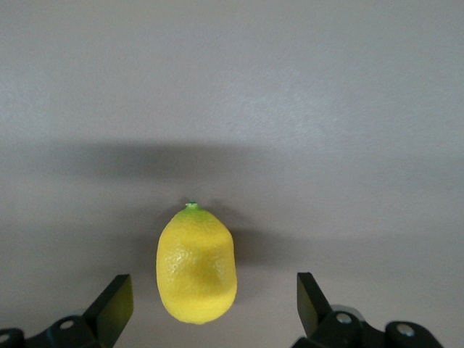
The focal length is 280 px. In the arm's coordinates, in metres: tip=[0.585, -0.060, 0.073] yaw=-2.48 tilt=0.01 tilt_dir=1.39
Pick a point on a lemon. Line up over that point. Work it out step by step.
Lemon: pixel (196, 264)
Where the gripper would land: (217, 256)
Gap right in the image: about -0.014 m
Gap up in the image: about -0.004 m
Image right, in the arm's axes = (cos(yaw), sin(yaw)) = (cos(-2.48), sin(-2.48)) = (-0.789, -0.614)
Image up, in the arm's axes = (-sin(yaw), cos(yaw)) = (0.614, -0.789)
Move = gap right * image right + gap up * image up = -0.014 * (-0.789, -0.614) + (-0.004) * (0.614, -0.789) = (0.009, 0.012) m
New position = tip + move = (0.585, -0.060) + (0.009, 0.012) = (0.594, -0.048) m
Distance to move = sqrt(0.009^2 + 0.012^2) = 0.015 m
Lined up to begin with (within 0.02 m)? 0.015 < 0.02, so yes
